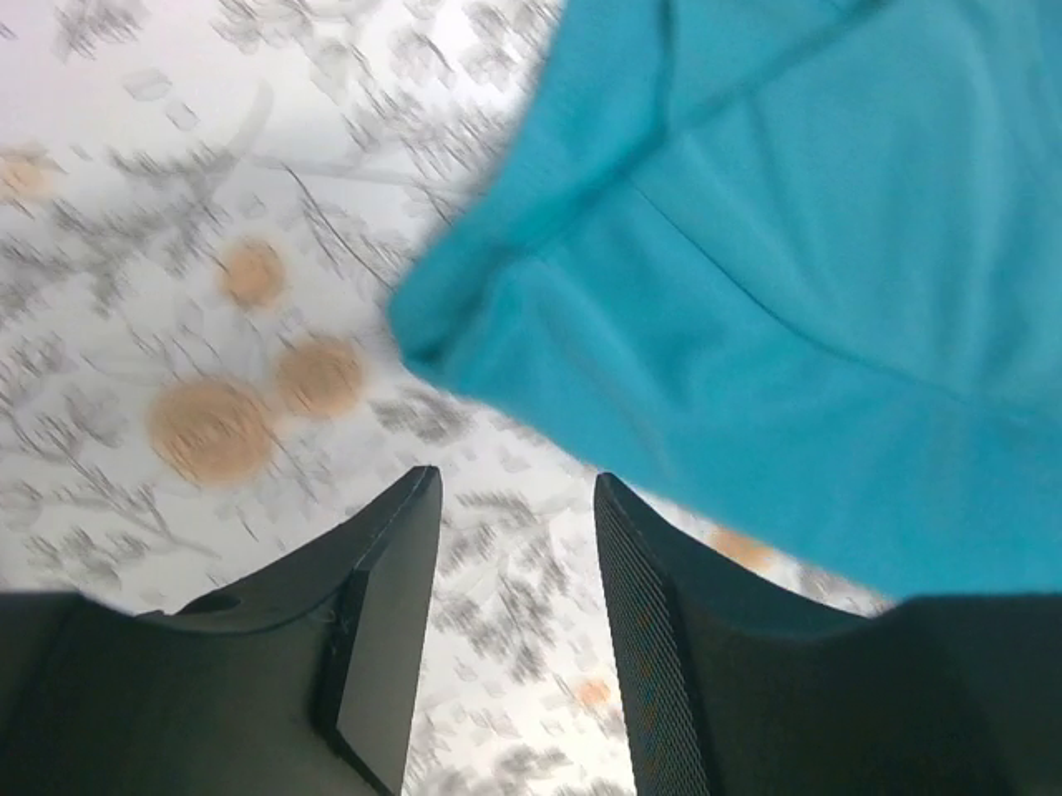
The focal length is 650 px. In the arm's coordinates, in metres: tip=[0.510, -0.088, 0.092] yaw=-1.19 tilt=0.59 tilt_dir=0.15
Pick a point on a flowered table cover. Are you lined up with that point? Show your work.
Flowered table cover: pixel (226, 169)
Spot straight below the gripper: (480, 391)
Gap right in the picture: about -0.074 m
Gap up in the picture: about 0.070 m
Picture right, in the arm's axes = (cos(yaw), sin(yaw)) = (cos(-1.19), sin(-1.19)) = (0.372, -0.928)
Picture up, in the arm's axes = (-sin(yaw), cos(yaw)) = (0.928, 0.372)
Move = gap right * picture right + gap up * picture up = -0.074 * (0.372, -0.928) + 0.070 * (0.928, 0.372) = (0.037, 0.095) m
New position = tip + move = (0.510, -0.088) + (0.037, 0.095) = (0.547, 0.007) m
Distance to move = sqrt(0.037^2 + 0.095^2) = 0.102 m
Lined up (within 0.02 m)? 0.102 >= 0.02, so no
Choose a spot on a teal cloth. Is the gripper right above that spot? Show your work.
Teal cloth: pixel (754, 266)
Spot straight below the gripper: (480, 391)
Gap right in the picture: about 0.092 m
Gap up in the picture: about 0.042 m
Picture right, in the arm's axes = (cos(yaw), sin(yaw)) = (cos(-1.19), sin(-1.19)) = (0.372, -0.928)
Picture up, in the arm's axes = (-sin(yaw), cos(yaw)) = (0.928, 0.372)
Move = gap right * picture right + gap up * picture up = 0.092 * (0.372, -0.928) + 0.042 * (0.928, 0.372) = (0.073, -0.070) m
New position = tip + move = (0.510, -0.088) + (0.073, -0.070) = (0.583, -0.158) m
Distance to move = sqrt(0.073^2 + (-0.070)^2) = 0.101 m
Lined up (within 0.02 m)? 0.101 >= 0.02, so no
